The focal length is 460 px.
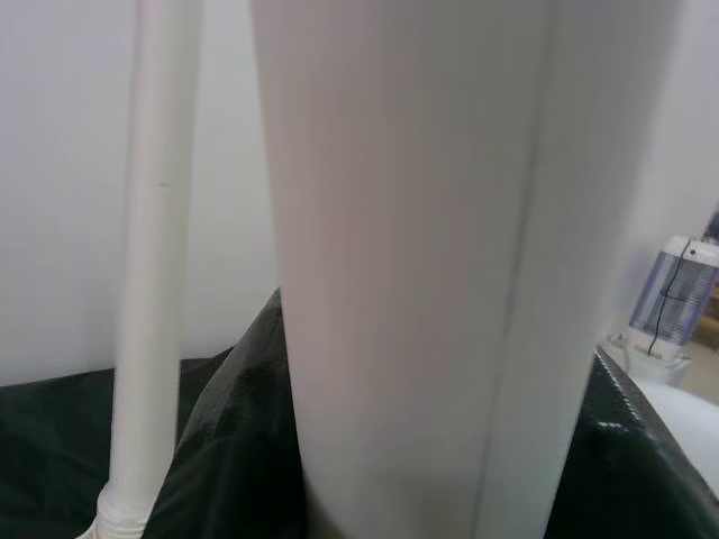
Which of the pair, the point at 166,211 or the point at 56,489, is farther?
the point at 56,489

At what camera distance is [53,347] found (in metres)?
0.450

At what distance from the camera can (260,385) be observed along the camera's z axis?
0.199 feet

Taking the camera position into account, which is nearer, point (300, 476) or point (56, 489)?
point (300, 476)

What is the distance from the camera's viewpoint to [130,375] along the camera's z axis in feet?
0.851

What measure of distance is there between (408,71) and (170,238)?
0.751 feet

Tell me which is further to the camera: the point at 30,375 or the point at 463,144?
the point at 30,375

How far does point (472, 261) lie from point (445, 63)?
2.2cm

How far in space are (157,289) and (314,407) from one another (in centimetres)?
22.2

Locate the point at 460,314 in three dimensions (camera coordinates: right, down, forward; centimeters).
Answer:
(1.2, 0.5, 5.6)

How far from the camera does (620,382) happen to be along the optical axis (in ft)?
0.217

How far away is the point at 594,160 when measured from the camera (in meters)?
0.049

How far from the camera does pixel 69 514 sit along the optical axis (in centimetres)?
39.5

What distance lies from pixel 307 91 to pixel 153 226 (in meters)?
0.218

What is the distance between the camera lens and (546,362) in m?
0.059

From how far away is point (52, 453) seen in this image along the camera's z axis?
45.3 centimetres

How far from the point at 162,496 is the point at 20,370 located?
493 millimetres

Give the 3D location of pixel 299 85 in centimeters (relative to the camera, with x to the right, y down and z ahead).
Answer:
(-0.7, -2.1, 5.1)

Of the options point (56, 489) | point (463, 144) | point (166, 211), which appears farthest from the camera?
point (56, 489)

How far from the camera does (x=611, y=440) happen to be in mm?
61

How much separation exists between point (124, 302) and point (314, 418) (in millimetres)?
234

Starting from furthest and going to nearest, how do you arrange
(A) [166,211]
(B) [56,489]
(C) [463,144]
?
(B) [56,489] > (A) [166,211] > (C) [463,144]

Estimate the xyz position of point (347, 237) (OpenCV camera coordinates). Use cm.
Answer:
(-0.2, -0.4, 5.5)
